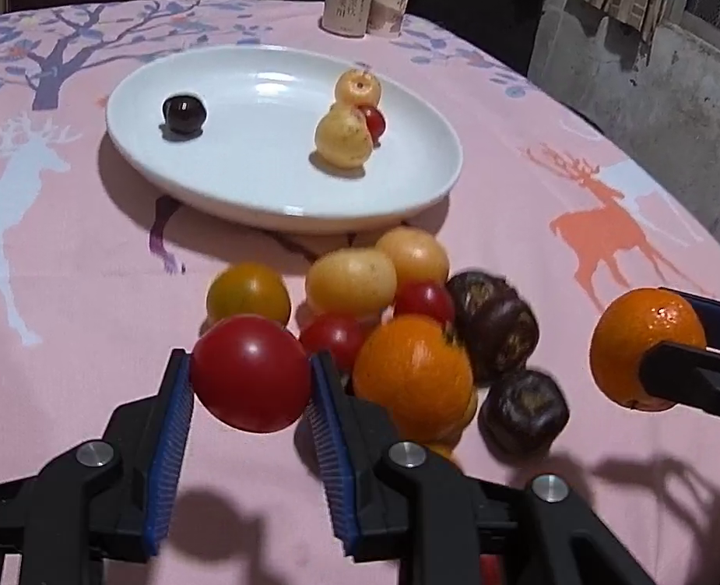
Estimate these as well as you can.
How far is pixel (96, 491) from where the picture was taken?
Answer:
6.7 cm
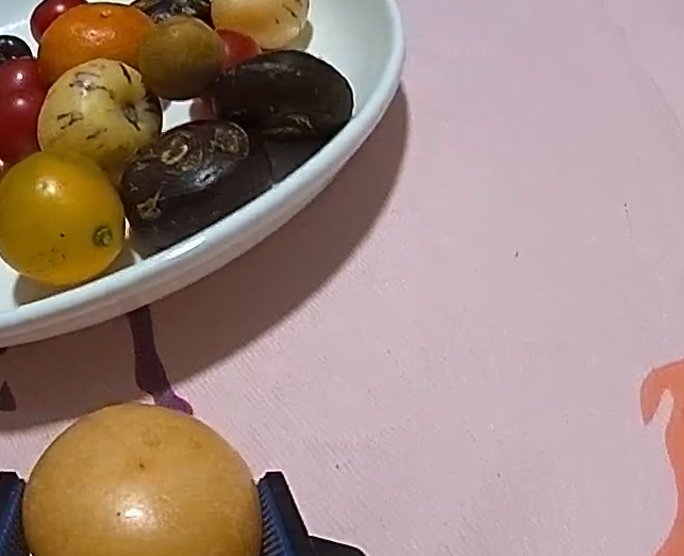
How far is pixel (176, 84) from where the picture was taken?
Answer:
18.7 cm
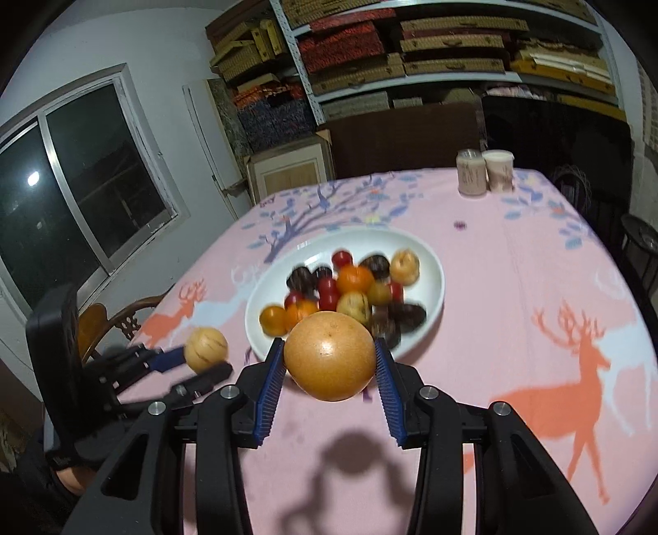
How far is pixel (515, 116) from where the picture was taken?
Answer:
75.5 cm
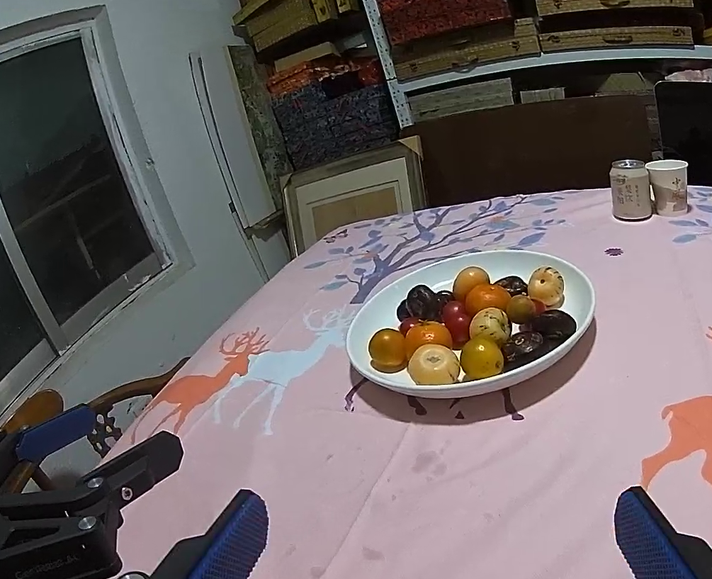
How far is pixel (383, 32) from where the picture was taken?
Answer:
146.2 cm
